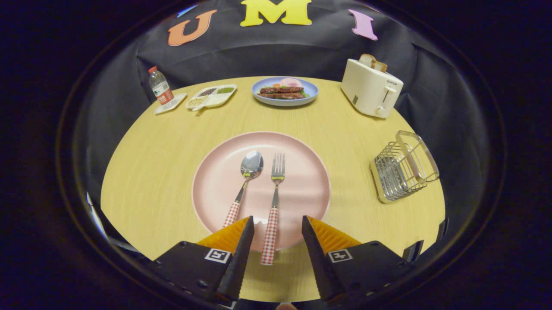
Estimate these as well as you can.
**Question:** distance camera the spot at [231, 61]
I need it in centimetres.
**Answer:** 48.8 cm

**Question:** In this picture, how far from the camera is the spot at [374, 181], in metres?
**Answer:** 0.218 m

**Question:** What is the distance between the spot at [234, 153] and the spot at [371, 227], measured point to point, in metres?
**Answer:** 0.279 m

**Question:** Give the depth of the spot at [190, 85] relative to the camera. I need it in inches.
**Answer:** 21.9 in

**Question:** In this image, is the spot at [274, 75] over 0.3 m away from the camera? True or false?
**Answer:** true

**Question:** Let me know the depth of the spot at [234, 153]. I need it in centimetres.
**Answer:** 23.5 cm

